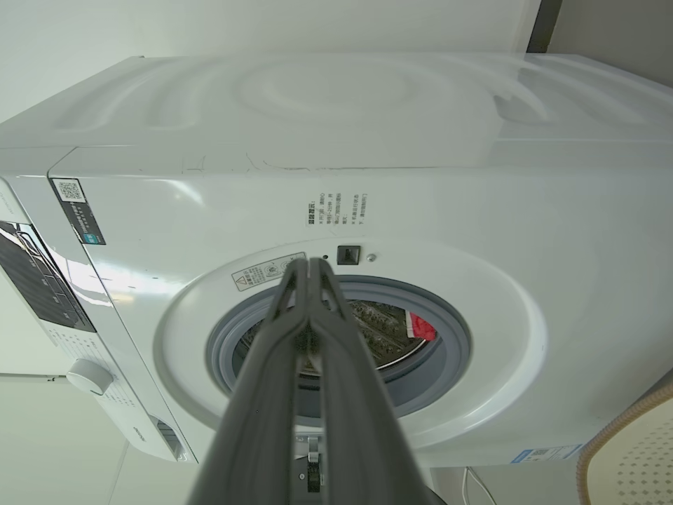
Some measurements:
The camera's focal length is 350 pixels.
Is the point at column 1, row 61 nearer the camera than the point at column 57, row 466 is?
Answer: yes
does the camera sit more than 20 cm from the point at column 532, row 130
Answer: yes
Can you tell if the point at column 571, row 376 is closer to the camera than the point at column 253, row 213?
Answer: no
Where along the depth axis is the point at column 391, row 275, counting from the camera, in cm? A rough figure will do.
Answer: 36 cm
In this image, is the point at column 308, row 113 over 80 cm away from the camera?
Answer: no
